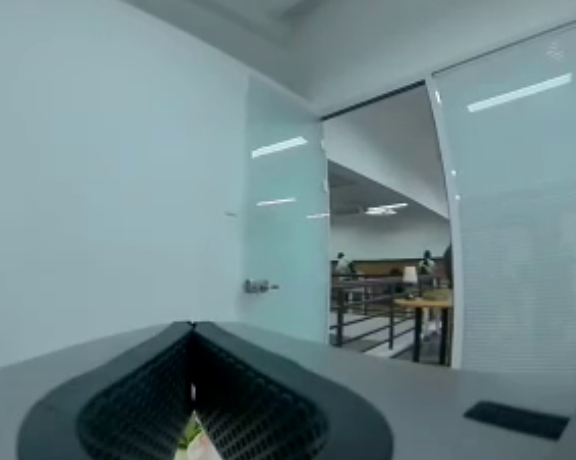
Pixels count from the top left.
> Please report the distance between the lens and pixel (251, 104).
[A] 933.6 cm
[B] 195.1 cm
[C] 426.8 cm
[B] 195.1 cm
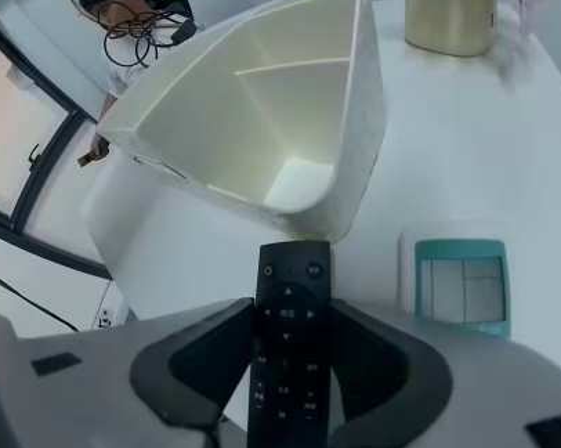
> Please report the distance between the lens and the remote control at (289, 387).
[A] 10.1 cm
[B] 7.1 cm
[A] 10.1 cm
